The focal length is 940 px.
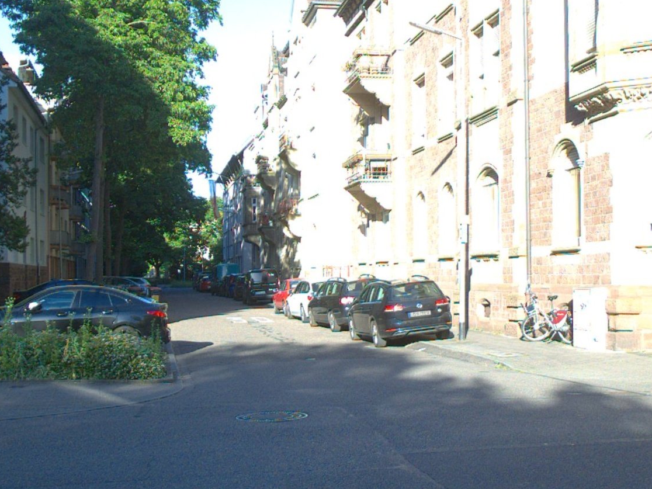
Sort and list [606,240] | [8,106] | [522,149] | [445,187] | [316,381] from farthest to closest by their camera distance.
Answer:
[8,106]
[445,187]
[522,149]
[606,240]
[316,381]

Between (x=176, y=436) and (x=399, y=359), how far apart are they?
9382 mm

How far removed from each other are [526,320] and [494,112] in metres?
5.72

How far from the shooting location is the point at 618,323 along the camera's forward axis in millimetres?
17417

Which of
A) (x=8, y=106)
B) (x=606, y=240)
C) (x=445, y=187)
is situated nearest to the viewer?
(x=606, y=240)

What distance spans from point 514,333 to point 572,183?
3.62 m

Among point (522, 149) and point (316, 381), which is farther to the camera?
point (522, 149)

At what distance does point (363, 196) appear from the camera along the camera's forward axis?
35555 millimetres

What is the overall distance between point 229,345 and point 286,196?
39529 millimetres

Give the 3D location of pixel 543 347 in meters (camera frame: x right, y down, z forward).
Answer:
(4.13, 1.88, 17.93)

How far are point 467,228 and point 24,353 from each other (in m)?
13.9

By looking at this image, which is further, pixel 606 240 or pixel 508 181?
pixel 508 181

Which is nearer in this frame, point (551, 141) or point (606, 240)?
point (606, 240)

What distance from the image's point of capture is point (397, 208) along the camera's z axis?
32.5 m

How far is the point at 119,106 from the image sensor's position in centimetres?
3732

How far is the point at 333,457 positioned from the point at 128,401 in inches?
209

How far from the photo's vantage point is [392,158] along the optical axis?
109ft

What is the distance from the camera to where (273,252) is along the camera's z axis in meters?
66.3

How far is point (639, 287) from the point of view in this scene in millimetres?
17307

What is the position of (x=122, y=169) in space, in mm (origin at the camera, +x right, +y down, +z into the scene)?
(-11300, -3996, 52668)

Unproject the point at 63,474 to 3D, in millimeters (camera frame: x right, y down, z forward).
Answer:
(-1957, 1629, 7013)

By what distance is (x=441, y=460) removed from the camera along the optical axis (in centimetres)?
737

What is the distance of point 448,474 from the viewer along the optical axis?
6.84 m
